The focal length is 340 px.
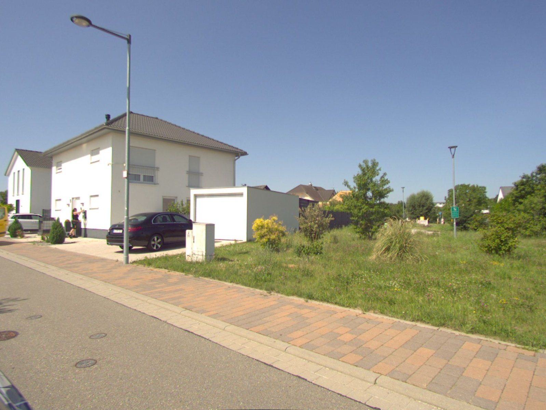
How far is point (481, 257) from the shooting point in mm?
9999

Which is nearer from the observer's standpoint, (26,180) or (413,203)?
(26,180)

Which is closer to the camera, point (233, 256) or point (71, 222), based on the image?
point (233, 256)

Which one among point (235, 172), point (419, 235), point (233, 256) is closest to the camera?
point (419, 235)

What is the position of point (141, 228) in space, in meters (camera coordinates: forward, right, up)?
(11.94, -4.68, -0.80)

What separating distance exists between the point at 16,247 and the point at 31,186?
622 inches

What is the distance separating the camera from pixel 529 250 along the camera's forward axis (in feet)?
42.4

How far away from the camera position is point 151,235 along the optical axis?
1239 centimetres

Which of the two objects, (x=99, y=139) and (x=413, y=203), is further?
(x=413, y=203)

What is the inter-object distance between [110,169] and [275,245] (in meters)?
11.3

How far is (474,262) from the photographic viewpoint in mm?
9672

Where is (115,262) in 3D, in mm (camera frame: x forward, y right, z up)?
(10040, -4707, -1667)

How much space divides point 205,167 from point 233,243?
8805 millimetres

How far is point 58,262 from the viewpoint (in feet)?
33.6

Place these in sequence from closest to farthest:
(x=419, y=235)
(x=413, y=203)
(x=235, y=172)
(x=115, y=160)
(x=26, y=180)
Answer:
(x=419, y=235) < (x=115, y=160) < (x=235, y=172) < (x=26, y=180) < (x=413, y=203)

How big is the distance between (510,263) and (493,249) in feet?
5.87

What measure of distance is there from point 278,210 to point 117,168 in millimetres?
9061

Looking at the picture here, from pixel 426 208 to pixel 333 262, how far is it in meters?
76.2

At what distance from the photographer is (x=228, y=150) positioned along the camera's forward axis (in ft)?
78.3

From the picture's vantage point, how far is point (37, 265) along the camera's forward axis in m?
9.88

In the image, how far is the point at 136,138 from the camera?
19093 mm

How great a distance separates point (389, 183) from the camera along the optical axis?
18609 millimetres

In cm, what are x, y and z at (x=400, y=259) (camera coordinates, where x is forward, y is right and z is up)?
(943, 347, -144)
